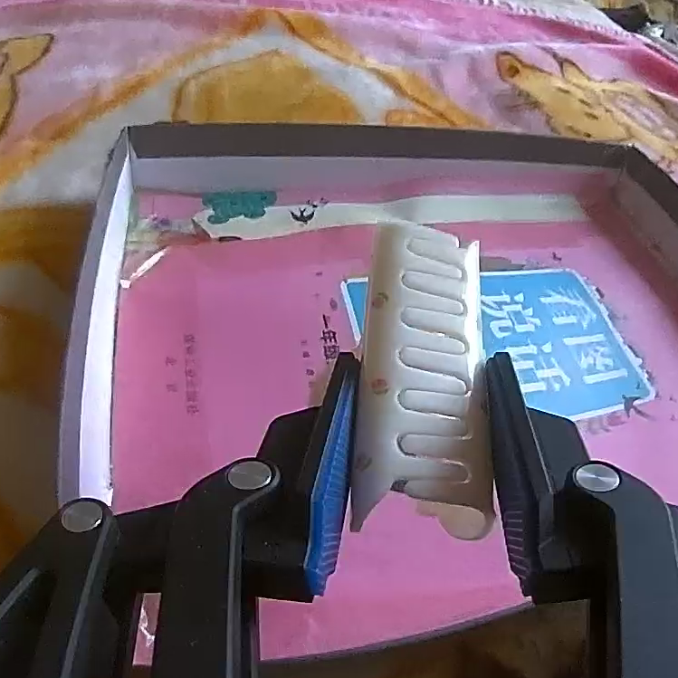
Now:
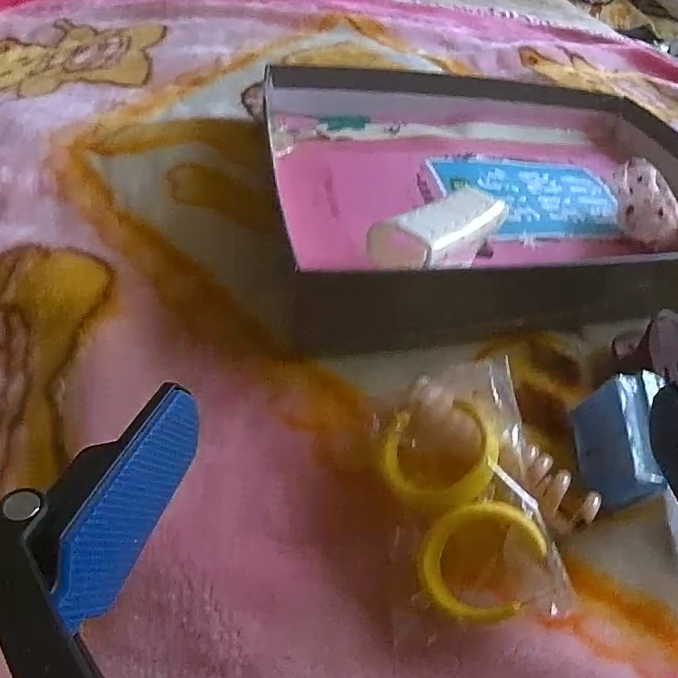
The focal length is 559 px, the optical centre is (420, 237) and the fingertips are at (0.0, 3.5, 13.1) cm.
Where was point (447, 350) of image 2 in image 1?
out of view
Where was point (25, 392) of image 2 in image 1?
out of view
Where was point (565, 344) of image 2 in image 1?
[515, 643]
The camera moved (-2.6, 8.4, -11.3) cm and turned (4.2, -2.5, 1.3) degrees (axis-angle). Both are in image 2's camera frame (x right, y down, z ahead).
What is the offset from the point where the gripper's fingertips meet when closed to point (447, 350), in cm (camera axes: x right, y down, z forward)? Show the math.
In image 1: out of view, so can't triangulate
Estimated depth ≈ 21.9 cm
Right of the camera = (x - centre x) × depth / focal length = (447 - 420) × 21.9 / 559 = 1.1 cm
Down from the camera = (y - centre y) × depth / focal length = (350 - 237) × 21.9 / 559 = 4.4 cm
From the fingertips = (right, down, depth) - fingertips = (1.1, 4.4, 21.9) - (0.0, 3.5, 13.1) = (1.1, 0.9, 8.8) cm
Is that point where the fingertips would close? no
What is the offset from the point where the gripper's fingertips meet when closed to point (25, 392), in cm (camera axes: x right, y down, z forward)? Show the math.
In image 1: out of view, so can't triangulate
Estimated depth ≈ 15.8 cm
Right of the camera ≈ -14.2 cm
Down from the camera ≈ 5.6 cm
From the fingertips = (right, down, depth) - fingertips = (-14.2, 5.6, 15.8) - (0.0, 3.5, 13.1) = (-14.2, 2.1, 2.7) cm
Is that point where the fingertips would close? no
